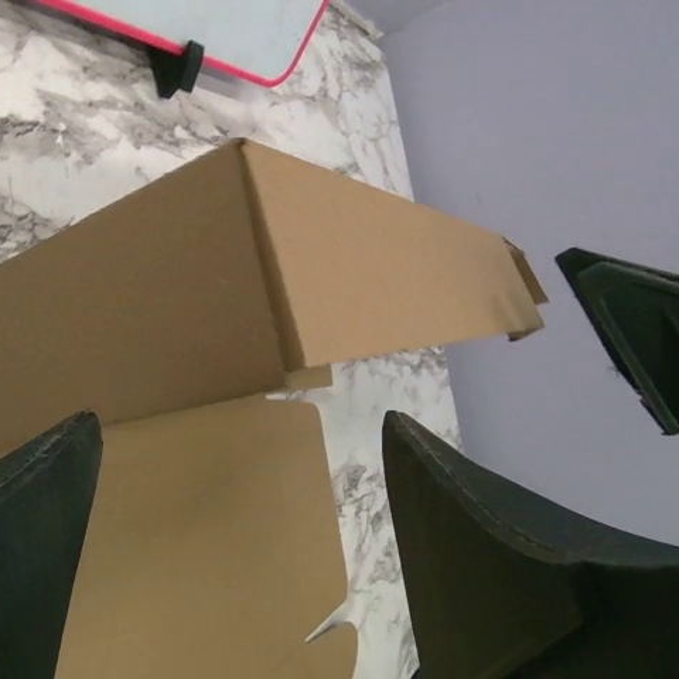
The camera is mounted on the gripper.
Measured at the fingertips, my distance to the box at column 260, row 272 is 4 cm.
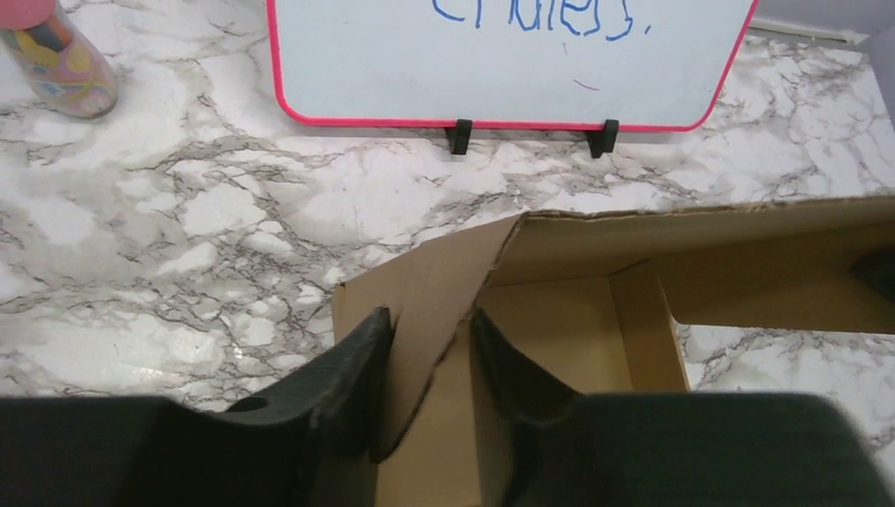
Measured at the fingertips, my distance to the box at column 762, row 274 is 24 cm.
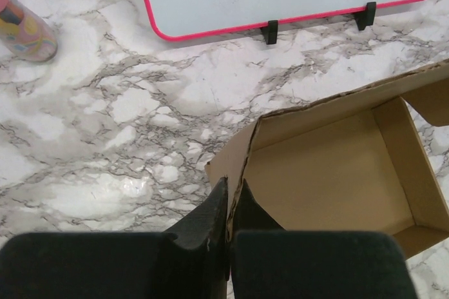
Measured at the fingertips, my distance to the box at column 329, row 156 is 26 cm.
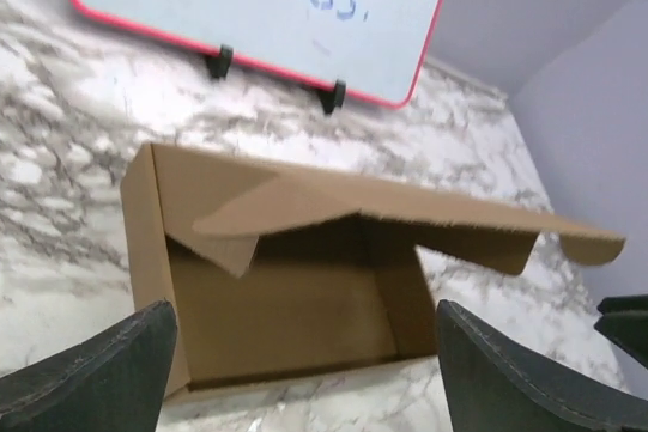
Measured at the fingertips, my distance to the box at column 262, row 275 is 32 cm.
